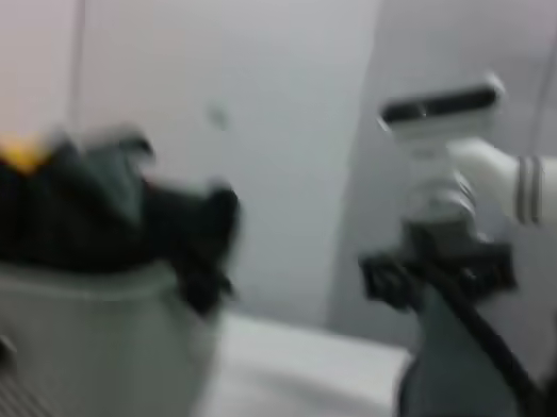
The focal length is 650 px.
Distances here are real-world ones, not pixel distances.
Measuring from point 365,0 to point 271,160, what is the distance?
0.834 feet

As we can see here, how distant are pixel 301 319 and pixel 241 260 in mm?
140

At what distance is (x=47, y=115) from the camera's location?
882 millimetres

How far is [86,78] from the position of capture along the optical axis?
88.0cm

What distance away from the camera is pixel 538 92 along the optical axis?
962mm

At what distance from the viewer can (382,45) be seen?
0.919 meters

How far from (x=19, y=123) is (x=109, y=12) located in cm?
19.0

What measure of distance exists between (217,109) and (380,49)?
0.244 meters

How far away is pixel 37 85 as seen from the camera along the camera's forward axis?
34.02 inches

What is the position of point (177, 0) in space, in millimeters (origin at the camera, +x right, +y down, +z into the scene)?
(-133, -275, 867)

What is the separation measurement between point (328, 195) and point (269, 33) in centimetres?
24.7

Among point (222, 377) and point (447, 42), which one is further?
point (447, 42)

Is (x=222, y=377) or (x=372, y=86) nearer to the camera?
(x=222, y=377)

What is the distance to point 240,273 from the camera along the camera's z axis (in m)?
0.976

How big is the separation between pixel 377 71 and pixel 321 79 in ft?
0.273

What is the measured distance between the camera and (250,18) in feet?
2.899

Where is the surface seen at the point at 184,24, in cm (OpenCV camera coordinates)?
(-12.5, -24.6, 87.6)

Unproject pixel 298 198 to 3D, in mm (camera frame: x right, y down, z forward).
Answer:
(30, -15, 957)

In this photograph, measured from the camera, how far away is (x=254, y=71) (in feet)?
2.968

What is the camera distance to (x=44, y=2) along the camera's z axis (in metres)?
0.835

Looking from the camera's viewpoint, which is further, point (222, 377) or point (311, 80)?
point (311, 80)
